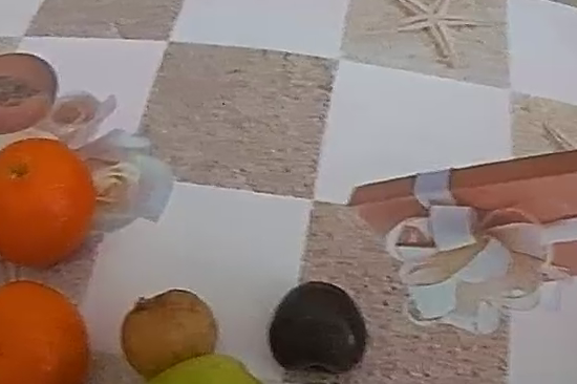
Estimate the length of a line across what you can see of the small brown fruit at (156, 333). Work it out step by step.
Physical size ≈ 2.6 cm
Edges: (122, 348), (211, 311)
Size in the image = √((211 − 122)² + (348 − 311)²) = 96 px
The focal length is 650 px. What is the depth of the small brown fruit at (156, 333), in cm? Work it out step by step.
Distance from the camera = focal length × physical size ÷ size in the image = 650 × 2.6 ÷ 96 = 17.6 cm
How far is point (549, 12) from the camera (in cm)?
25.5
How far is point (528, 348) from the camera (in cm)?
19.4
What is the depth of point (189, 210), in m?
0.203
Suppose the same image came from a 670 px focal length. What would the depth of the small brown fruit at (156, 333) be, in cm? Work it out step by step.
Distance from the camera = focal length × physical size ÷ size in the image = 670 × 2.6 ÷ 96 = 18.1 cm
